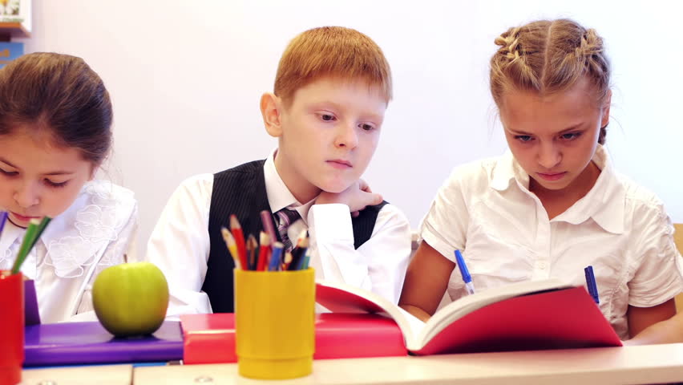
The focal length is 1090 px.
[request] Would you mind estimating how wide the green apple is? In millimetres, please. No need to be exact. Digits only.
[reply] 80
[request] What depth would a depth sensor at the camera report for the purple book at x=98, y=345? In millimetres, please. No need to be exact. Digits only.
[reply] 1110
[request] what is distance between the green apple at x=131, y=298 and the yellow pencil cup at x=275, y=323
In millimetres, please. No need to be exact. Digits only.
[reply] 209
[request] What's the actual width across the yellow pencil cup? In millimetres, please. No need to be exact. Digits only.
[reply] 76
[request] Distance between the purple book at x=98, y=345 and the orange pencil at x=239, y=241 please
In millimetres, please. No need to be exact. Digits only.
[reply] 191
